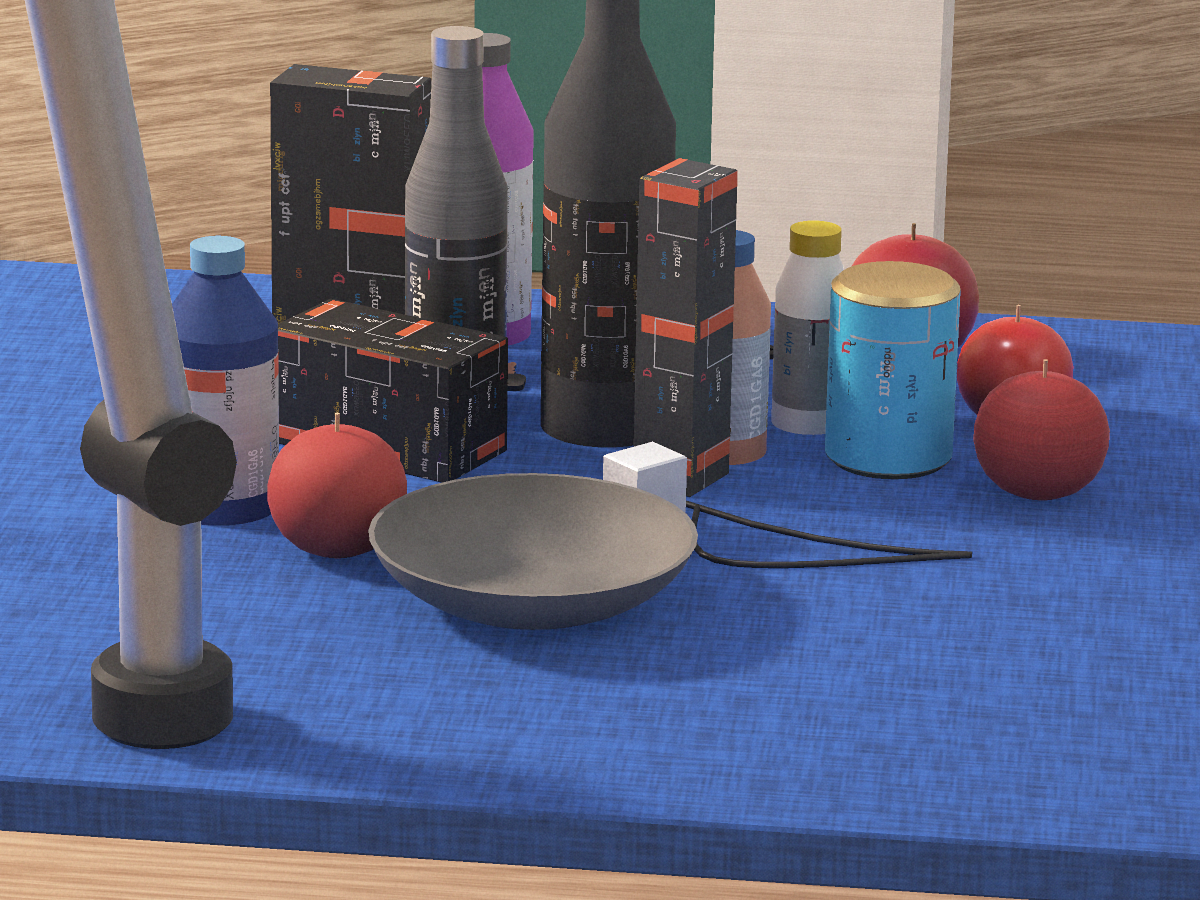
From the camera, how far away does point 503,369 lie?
266.1cm

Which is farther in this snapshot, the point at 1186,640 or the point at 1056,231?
the point at 1056,231

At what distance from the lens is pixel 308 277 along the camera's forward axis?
9.150 feet

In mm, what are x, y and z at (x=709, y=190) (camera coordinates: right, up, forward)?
(61, 144, 2565)

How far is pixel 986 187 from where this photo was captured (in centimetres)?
553.3

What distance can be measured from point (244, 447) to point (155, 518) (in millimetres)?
301

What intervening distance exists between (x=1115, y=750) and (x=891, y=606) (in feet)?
0.681

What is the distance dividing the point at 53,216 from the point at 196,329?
2663 millimetres

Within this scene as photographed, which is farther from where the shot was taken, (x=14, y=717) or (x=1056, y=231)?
(x=1056, y=231)

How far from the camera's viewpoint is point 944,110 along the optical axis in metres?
4.772

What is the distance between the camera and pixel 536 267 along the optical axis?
17.061 feet

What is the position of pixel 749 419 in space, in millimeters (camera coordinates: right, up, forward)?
(86, 18, 2663)

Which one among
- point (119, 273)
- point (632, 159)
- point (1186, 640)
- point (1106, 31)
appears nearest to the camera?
point (119, 273)

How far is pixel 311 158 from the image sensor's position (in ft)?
9.060

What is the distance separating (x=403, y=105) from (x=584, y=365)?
0.646 ft

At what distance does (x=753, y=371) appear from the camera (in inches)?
104.49

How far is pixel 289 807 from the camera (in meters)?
2.243

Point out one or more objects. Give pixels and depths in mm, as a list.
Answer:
- bottle (804, 328): 2695 mm
